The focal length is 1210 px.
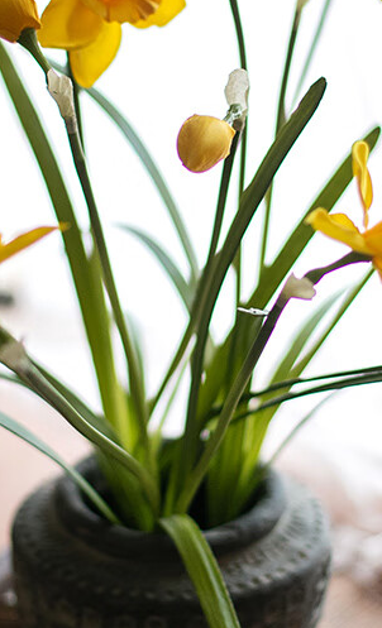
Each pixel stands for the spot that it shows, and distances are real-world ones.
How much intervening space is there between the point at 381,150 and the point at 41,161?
2.42ft

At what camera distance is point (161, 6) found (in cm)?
72

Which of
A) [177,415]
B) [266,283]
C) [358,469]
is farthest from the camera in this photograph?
[358,469]

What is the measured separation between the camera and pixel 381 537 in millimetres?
1275

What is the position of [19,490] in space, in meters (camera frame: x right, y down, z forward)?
(-0.17, 0.18, 1.20)

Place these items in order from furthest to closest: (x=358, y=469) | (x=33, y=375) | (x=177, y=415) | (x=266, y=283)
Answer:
(x=358, y=469) > (x=177, y=415) > (x=266, y=283) > (x=33, y=375)

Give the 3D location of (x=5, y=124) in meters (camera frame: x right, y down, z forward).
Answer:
(-0.27, -0.28, 1.80)

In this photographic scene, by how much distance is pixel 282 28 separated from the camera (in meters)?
1.48

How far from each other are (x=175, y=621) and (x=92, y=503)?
0.41 feet

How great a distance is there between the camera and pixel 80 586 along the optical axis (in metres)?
0.77

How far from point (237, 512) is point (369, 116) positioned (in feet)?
2.30

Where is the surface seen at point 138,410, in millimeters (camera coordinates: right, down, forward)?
(-36, 66, 825)

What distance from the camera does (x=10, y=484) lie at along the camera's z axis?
3.96 ft

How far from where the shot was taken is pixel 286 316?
65.7 inches

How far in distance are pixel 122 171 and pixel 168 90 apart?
5.4 inches

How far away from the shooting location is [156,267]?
169 cm

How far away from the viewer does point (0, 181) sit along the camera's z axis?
1.83 m

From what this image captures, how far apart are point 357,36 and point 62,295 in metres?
0.60

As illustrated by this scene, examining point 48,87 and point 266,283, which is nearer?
point 48,87

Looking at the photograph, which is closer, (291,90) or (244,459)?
(244,459)

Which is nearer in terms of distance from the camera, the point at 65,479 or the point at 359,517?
the point at 65,479

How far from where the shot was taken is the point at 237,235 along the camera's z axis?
70 cm

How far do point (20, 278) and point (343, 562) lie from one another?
2.48 ft
